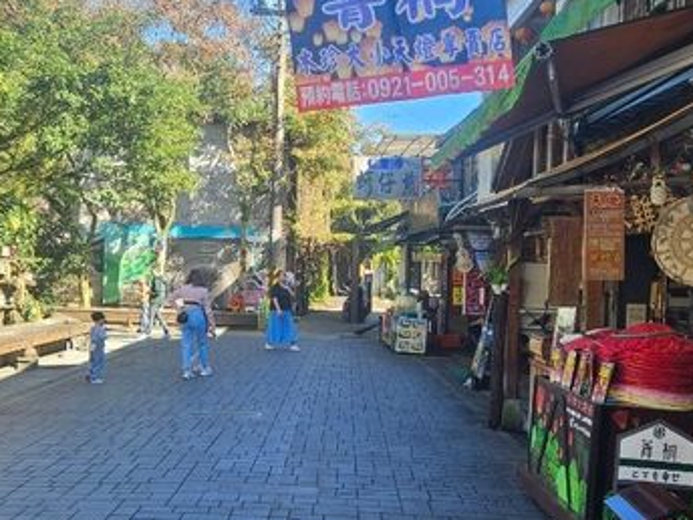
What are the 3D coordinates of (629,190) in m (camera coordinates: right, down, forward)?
(2.47, -0.60, 7.59)

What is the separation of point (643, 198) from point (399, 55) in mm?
2892

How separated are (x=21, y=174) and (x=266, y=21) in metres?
11.8

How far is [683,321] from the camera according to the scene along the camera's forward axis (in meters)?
8.38

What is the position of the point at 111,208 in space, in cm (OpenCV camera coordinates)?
(-606, -132, 2310)

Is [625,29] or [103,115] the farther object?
[103,115]

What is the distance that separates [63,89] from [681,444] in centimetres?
1781

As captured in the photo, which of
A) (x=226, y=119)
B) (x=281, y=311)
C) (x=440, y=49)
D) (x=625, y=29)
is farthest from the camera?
(x=226, y=119)

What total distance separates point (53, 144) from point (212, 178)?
1028 cm

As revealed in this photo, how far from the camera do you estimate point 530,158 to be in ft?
36.0

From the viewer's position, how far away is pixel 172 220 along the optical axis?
27608 mm

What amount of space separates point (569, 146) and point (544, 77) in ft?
11.3

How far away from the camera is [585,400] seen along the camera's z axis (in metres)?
5.72

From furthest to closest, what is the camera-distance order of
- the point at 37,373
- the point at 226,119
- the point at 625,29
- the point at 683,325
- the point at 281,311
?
the point at 226,119
the point at 281,311
the point at 37,373
the point at 683,325
the point at 625,29

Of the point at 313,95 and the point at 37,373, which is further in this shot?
the point at 37,373

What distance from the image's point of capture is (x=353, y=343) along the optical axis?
2051 cm

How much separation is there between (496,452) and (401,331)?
9.41 metres

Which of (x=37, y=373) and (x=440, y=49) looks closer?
(x=440, y=49)

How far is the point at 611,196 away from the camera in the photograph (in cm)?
722

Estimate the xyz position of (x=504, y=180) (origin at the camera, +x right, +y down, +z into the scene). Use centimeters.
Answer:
(210, -105, 1164)

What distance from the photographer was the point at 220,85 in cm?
2930

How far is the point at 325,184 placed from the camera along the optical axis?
101 feet

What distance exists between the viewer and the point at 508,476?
7783 millimetres
